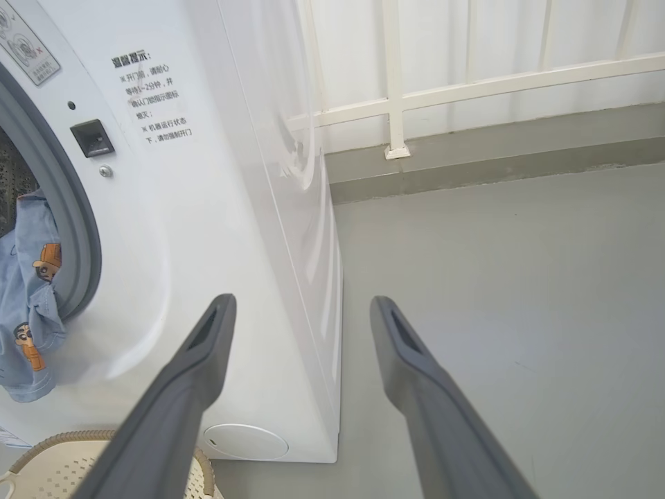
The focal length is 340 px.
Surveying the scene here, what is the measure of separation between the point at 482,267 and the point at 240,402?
473 millimetres

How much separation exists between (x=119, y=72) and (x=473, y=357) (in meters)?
0.504

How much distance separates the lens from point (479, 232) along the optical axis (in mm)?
690

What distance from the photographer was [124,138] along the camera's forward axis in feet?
0.594

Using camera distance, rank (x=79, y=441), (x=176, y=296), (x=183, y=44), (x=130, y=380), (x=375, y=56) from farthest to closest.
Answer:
(x=375, y=56) > (x=79, y=441) > (x=130, y=380) > (x=176, y=296) > (x=183, y=44)

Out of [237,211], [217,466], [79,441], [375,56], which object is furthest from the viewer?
[375,56]

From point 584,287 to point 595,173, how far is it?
0.361m

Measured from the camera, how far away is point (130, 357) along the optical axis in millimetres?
289

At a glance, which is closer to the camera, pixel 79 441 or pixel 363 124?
pixel 79 441

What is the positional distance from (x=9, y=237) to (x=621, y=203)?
951 millimetres

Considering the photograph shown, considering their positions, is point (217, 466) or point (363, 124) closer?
point (217, 466)

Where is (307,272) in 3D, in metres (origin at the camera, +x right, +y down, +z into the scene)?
(-0.024, 0.022, 0.321)

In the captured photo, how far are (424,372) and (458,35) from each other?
0.841 m

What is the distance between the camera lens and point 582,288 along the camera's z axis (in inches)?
21.61

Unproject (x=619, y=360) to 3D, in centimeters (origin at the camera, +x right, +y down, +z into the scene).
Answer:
(35.5, 13.7, 45.1)

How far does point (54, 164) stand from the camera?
19.4 cm

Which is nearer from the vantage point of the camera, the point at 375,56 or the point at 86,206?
the point at 86,206

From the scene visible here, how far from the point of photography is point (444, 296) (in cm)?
58.2

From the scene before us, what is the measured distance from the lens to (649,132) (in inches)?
30.04

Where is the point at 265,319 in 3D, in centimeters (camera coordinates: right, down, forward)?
(-4.8, 5.1, 24.4)

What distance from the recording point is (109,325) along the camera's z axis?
281 millimetres

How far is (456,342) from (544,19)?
68.0 cm

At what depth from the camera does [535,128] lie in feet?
2.836
